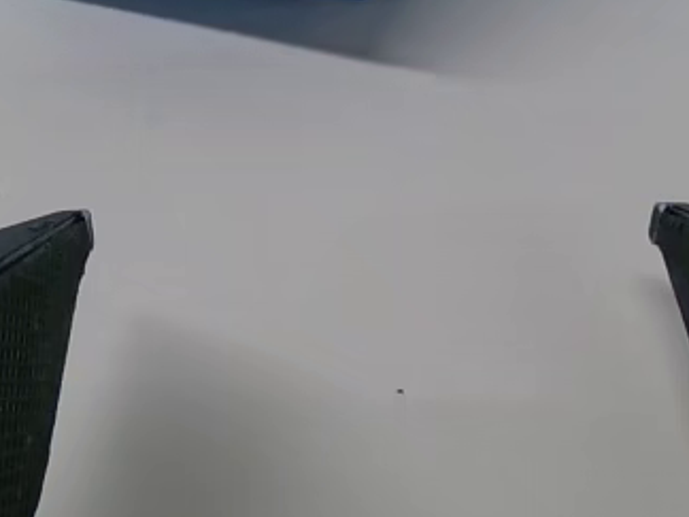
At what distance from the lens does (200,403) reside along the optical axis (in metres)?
0.11

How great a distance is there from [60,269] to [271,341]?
0.04 m

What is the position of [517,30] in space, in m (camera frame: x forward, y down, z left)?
(0.172, -0.047, -0.036)

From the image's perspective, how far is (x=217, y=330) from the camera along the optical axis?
4.75 inches

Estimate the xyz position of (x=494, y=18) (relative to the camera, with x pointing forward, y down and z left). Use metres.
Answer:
(0.175, -0.051, -0.032)

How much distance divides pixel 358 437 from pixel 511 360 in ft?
0.07

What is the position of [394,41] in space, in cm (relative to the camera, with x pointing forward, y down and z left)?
(17.3, -4.5, -1.0)

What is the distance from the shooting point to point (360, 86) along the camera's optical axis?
0.17 metres

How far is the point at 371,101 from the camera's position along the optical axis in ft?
0.53

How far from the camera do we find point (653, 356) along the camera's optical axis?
0.356ft

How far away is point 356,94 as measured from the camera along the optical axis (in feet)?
0.54

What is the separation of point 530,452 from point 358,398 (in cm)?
2.3

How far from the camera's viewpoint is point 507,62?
16.5 centimetres

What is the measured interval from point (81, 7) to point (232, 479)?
136 millimetres

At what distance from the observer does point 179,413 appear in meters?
0.11

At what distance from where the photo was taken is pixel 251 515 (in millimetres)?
102
